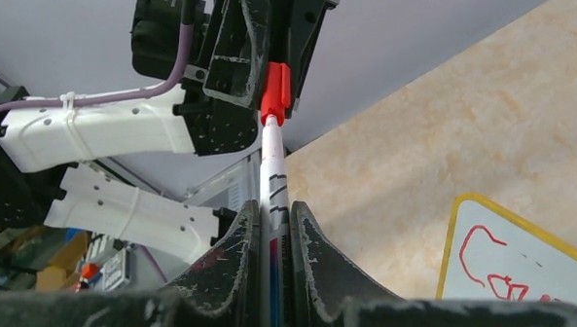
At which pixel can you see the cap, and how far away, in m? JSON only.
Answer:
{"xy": [273, 94], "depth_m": 0.196}

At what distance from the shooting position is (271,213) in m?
0.12

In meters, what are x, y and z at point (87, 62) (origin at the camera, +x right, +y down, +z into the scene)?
(-0.339, -0.170, 0.704)

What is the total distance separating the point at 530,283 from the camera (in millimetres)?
295

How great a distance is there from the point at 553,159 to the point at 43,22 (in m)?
0.75

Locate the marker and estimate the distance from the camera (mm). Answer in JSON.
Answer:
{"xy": [271, 172], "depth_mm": 150}

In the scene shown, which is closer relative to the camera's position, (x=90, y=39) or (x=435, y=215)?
(x=435, y=215)

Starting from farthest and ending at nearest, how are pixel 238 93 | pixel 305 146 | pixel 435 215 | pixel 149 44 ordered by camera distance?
pixel 305 146
pixel 435 215
pixel 149 44
pixel 238 93

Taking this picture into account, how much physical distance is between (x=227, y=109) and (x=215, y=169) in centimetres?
54.3

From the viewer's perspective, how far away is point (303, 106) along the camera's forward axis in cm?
81.2

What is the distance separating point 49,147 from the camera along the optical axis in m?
0.41

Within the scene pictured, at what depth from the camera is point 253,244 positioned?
0.325 ft

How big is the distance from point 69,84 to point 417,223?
618 mm

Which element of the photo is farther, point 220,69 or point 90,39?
point 90,39

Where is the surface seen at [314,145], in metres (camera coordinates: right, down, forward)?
(0.049, -0.034, 0.782)

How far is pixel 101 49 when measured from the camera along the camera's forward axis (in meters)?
0.69

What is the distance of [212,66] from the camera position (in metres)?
0.26

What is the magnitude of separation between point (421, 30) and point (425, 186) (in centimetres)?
29.9

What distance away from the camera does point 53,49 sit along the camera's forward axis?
0.68 metres
